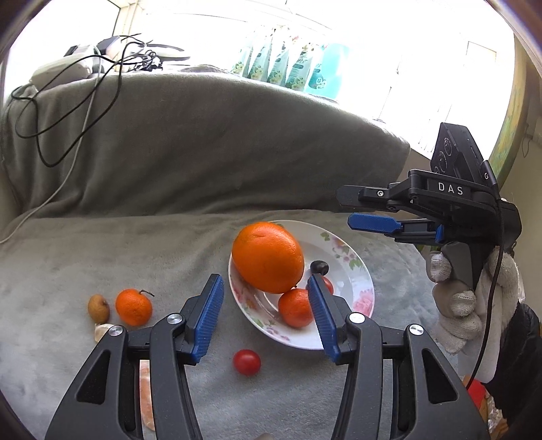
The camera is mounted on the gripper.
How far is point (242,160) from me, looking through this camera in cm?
About 29.8cm
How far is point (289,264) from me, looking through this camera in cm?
About 18.6cm
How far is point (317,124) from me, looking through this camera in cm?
About 29.3cm
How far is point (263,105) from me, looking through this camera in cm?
About 25.1cm
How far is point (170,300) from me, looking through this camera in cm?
About 18.8cm
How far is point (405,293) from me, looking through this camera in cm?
About 27.3cm
